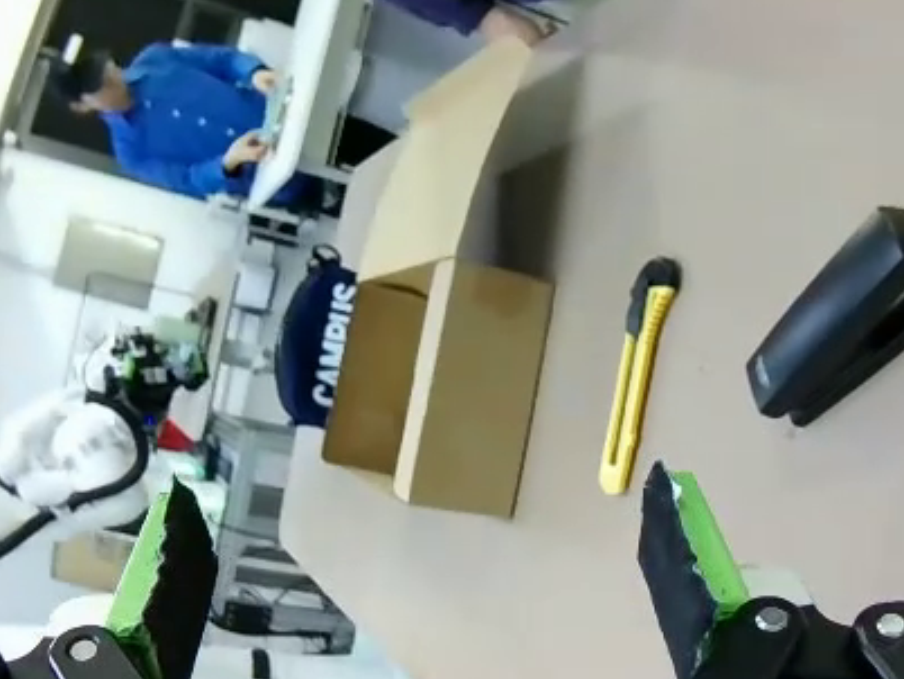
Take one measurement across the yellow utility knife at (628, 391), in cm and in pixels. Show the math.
True span ≈ 14.6 cm
Edges: (604, 490), (662, 259)
Span in the image = sqrt((662 - 604)^2 + (490 - 259)^2) = 238 px
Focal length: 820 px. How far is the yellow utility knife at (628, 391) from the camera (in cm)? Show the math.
Depth = focal length * true span / span in the image = 820 * 14.6 / 238 = 50.3 cm
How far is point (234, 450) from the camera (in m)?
2.525
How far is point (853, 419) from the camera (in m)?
0.327
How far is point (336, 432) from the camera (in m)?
0.778
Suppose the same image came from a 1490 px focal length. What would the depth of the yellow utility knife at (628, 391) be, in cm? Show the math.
Depth = focal length * true span / span in the image = 1490 * 14.6 / 238 = 91.4 cm
